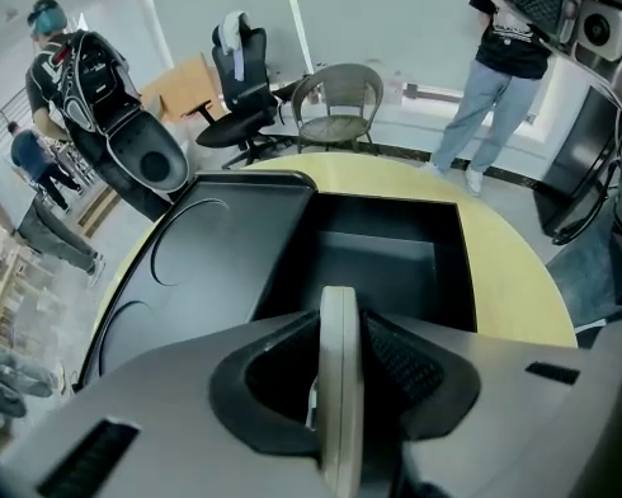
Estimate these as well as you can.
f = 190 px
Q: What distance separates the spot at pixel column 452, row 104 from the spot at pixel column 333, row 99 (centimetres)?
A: I'd say 85 cm.
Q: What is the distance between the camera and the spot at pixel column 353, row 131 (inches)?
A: It's about 37 in away.
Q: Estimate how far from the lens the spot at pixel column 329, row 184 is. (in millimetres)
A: Roughly 248 mm from the viewpoint.
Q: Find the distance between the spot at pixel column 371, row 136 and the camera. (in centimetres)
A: Roughly 122 cm.
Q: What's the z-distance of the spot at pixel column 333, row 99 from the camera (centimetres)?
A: Roughly 106 cm.
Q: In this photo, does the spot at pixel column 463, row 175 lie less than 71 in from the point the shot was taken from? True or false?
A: true
